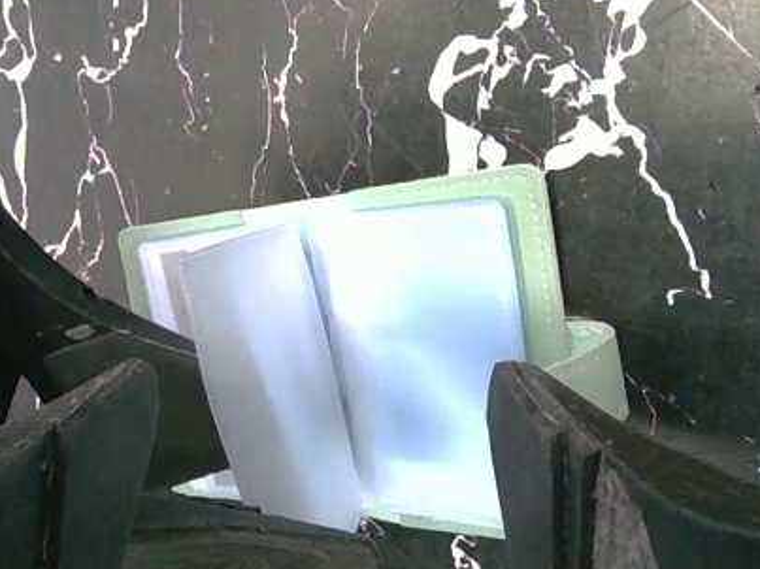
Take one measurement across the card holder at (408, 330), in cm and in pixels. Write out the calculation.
Actual size ≈ 10.4 cm
Opposite edges: (210, 400), (612, 333)
Apparent size = sqrt((612 - 210)^2 + (400 - 333)^2) = 408 px
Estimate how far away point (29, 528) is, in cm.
8.9
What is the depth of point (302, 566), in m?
0.170
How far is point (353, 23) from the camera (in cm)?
20.8
